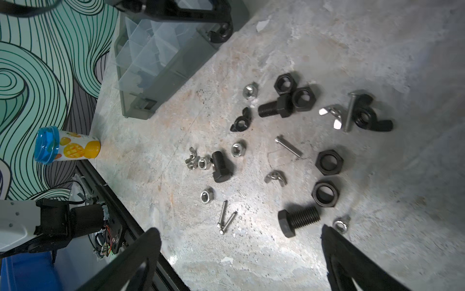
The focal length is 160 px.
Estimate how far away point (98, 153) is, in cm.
50.7
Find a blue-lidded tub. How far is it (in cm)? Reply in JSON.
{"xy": [47, 138], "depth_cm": 41.8}
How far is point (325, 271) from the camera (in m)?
0.167
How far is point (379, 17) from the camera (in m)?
0.162
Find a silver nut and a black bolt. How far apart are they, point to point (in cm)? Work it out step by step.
Silver nut: at (238, 149), depth ≈ 23.5 cm
Black bolt: at (221, 174), depth ≈ 22.0 cm
Difference across the image ≈ 3.8 cm
Depth difference = 23.5 - 22.0 = 1.5 cm
Distance = sqrt(difference across the image^2 + depth difference^2) = sqrt(3.8^2 + 1.5^2) = 4.1 cm
